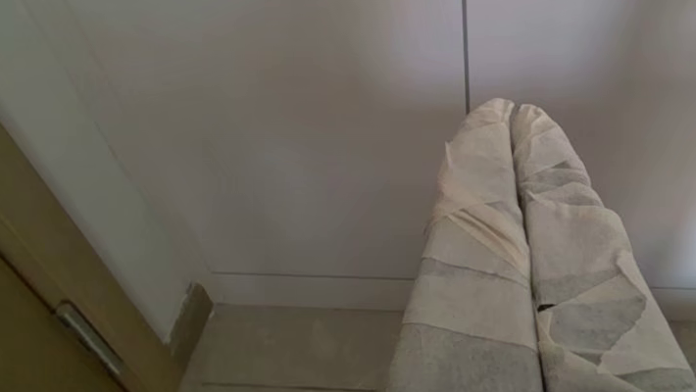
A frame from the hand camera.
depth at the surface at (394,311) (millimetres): 1148
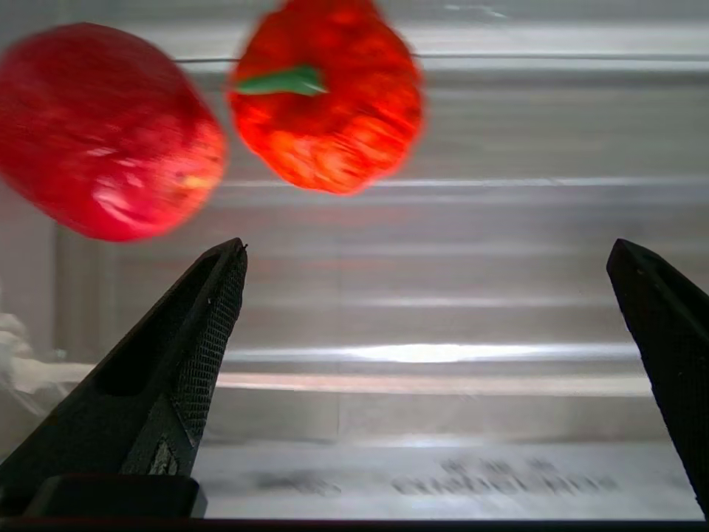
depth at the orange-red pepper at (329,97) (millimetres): 164
